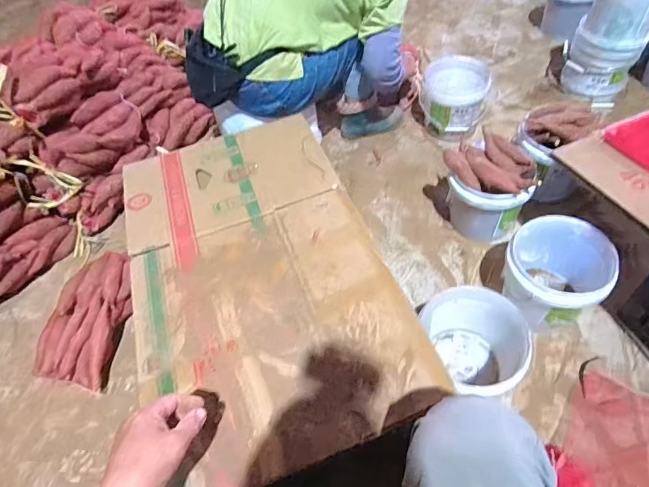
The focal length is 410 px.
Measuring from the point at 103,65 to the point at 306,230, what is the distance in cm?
96.2

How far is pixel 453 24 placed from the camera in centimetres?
190.4

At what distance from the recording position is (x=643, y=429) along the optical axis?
30.10 inches

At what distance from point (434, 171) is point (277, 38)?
61.8 centimetres

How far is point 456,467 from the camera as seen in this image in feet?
1.075

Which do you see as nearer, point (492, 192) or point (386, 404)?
point (386, 404)

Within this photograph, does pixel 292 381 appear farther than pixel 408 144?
No

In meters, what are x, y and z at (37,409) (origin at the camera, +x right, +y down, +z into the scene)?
(-0.662, 0.386, 0.991)

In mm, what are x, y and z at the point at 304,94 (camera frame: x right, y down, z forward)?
(-52, -410, 1130)

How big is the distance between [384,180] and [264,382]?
0.861 m

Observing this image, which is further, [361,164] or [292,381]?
[361,164]

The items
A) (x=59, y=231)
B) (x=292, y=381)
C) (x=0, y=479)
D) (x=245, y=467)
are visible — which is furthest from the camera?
(x=59, y=231)

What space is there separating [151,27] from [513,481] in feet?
5.985

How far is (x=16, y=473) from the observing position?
3.013 ft

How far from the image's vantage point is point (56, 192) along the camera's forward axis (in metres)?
1.288

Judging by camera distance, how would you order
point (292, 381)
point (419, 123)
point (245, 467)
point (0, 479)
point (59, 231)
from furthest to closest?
point (419, 123), point (59, 231), point (0, 479), point (292, 381), point (245, 467)

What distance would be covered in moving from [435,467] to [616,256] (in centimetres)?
69.6

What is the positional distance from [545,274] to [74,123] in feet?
4.549

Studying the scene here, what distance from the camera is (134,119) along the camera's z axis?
137.2 cm

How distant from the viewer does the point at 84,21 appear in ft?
4.705

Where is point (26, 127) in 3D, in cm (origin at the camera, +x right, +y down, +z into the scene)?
(-80.6, -31.6, 117.6)

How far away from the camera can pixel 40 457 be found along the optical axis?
3.050 feet

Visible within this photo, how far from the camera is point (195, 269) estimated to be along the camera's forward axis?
0.775 metres
